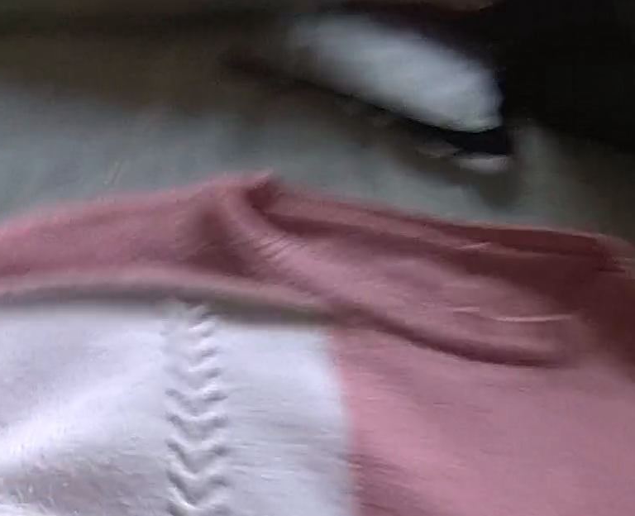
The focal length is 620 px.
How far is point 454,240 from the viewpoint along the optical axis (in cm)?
32.4

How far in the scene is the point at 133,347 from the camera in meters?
0.227

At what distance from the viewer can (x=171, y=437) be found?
204 millimetres

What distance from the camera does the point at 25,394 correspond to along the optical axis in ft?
0.651

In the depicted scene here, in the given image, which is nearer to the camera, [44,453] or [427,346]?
[44,453]

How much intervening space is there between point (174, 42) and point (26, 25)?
10.9 centimetres

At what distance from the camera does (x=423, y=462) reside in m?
0.221

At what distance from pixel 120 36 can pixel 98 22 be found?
0.064ft

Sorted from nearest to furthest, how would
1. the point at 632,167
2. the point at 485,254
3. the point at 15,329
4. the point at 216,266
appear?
the point at 15,329 < the point at 216,266 < the point at 485,254 < the point at 632,167

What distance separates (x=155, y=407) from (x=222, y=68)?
0.870ft

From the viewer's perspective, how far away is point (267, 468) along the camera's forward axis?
0.674ft

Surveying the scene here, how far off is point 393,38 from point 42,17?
11.22 inches

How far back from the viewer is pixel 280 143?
0.359m

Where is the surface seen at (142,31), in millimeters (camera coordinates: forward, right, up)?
(415, -126, 168)

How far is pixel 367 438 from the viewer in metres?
0.222

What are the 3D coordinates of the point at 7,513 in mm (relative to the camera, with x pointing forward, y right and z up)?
(162, -98, -74)

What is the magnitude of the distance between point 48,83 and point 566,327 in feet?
1.100

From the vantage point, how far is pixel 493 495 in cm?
21.9

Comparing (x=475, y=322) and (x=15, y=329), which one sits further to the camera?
(x=475, y=322)

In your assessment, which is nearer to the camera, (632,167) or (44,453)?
(44,453)

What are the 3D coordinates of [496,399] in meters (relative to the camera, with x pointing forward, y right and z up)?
(0.258, 0.079, -0.061)

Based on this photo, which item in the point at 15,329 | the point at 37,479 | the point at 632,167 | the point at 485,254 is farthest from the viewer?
the point at 632,167

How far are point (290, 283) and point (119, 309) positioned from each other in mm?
76
